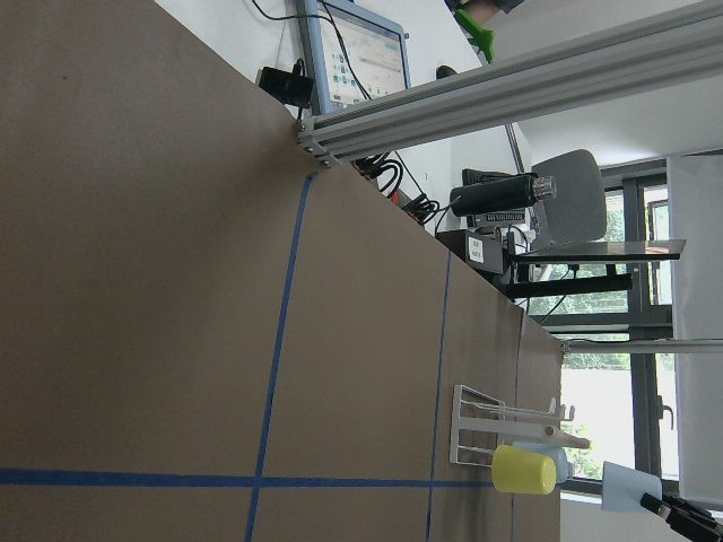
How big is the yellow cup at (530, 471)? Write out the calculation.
True size ≈ 9.9 cm
Opposite edges: (491, 467), (555, 474)
Size in pixels = √((555 − 491)² + (474 − 467)²) = 64 px
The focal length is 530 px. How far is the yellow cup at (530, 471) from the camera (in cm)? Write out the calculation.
Distance from the camera = focal length × true size / size in pixels = 530 × 9.9 / 64 = 82.0 cm
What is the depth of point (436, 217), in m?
1.156
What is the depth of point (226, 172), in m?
0.523
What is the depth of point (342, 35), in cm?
85.3
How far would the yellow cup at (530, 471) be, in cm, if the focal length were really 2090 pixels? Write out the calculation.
Distance from the camera = focal length × true size / size in pixels = 2090 × 9.9 / 64 = 323.3 cm
